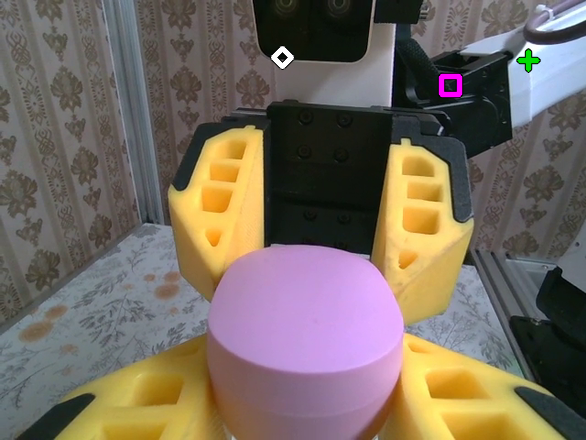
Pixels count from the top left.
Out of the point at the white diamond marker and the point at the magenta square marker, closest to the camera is the point at the white diamond marker.
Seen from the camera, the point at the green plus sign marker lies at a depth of 22.6 cm.
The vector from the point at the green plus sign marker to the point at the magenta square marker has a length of 6.0 cm.
